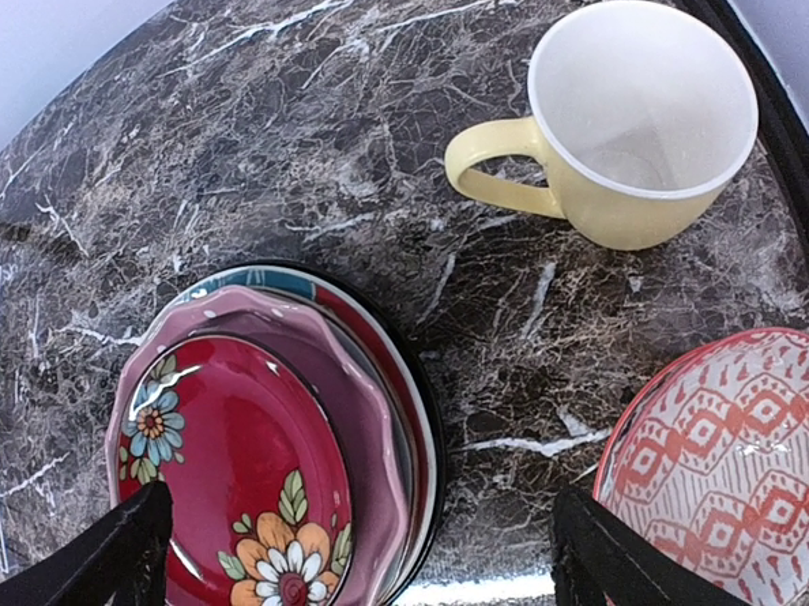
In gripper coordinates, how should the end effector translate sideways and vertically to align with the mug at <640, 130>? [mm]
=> right 138 mm / up 70 mm
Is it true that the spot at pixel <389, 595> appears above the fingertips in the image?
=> no
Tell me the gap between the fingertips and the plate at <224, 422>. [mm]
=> 145 mm
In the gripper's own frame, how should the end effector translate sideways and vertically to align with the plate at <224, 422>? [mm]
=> left 69 mm / down 72 mm
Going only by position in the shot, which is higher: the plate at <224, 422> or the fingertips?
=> the plate at <224, 422>
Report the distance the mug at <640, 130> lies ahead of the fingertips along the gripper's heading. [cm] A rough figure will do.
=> 15 cm
